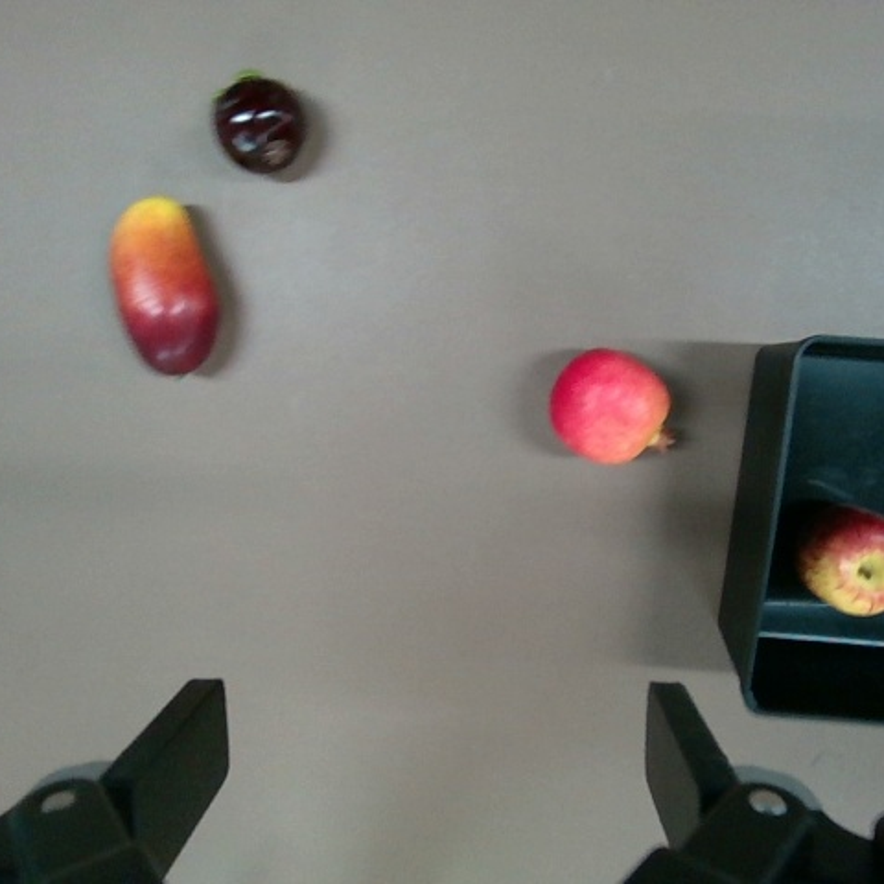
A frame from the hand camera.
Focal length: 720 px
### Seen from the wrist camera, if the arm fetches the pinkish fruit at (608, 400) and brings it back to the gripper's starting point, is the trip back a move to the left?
yes

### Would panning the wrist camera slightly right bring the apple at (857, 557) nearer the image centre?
yes

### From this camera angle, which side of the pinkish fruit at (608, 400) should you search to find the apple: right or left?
right

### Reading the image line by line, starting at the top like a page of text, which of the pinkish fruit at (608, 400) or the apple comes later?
the apple

